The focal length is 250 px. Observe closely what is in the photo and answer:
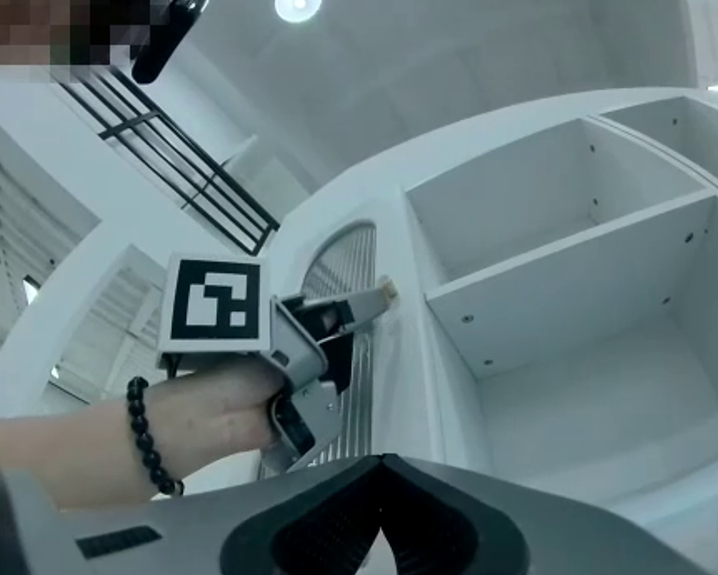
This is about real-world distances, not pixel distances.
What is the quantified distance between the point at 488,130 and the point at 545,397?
1350 mm

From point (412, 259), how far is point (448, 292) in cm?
7.8

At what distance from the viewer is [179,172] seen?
1.870 meters

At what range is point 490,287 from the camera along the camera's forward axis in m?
0.262

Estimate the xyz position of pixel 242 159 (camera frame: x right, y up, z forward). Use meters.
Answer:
(-1.642, 1.844, 3.354)

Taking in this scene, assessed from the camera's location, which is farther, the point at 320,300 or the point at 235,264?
the point at 320,300

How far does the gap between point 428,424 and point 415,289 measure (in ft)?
0.513

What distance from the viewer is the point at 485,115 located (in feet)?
4.347

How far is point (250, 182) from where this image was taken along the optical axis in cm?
364.3

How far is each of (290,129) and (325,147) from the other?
0.885m

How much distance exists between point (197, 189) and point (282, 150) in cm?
166.6

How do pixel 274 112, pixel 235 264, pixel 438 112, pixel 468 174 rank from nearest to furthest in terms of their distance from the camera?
pixel 235 264 → pixel 468 174 → pixel 274 112 → pixel 438 112

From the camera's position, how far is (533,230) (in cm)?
53.1

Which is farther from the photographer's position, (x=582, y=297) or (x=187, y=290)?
(x=582, y=297)

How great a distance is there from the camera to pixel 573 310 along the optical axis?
273 mm

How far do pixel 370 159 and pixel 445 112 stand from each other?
2938 millimetres

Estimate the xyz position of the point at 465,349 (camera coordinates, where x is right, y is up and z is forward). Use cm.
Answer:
(15.7, -8.8, 34.3)

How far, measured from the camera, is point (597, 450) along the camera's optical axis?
0.726 feet

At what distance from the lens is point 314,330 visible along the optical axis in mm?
184

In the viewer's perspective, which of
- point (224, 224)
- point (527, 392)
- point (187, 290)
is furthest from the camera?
point (224, 224)

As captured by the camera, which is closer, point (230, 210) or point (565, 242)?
point (565, 242)

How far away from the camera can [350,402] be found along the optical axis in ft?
0.780

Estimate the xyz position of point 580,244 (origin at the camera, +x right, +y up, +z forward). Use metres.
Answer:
(0.227, 0.055, 0.210)
